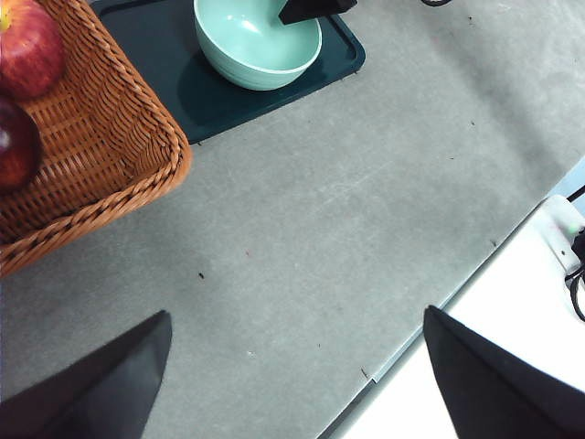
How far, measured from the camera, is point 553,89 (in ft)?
2.049

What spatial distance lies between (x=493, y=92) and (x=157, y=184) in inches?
18.94

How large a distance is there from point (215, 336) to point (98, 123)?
19.3cm

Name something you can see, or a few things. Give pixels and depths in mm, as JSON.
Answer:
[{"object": "bare desk", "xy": [347, 230], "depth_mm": 401}]

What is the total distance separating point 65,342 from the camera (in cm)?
28.4

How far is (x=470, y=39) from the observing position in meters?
0.593

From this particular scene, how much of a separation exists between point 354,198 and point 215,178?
5.48 inches

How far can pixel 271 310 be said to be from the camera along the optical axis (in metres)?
0.345

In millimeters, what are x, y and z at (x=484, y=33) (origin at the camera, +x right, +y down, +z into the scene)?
(272, -275, 613)

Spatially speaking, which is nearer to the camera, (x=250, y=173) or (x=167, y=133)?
(x=167, y=133)

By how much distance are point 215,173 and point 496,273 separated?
0.312m

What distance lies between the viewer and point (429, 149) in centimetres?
48.2

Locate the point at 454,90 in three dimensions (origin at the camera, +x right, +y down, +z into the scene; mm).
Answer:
(201, -168, 539)

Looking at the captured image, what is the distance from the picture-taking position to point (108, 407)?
3.51 inches

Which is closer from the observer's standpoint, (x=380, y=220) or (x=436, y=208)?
(x=380, y=220)

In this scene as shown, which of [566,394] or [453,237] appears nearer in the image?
[566,394]

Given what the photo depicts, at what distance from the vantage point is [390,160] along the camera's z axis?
1.491ft

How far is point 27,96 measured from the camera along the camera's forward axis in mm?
308
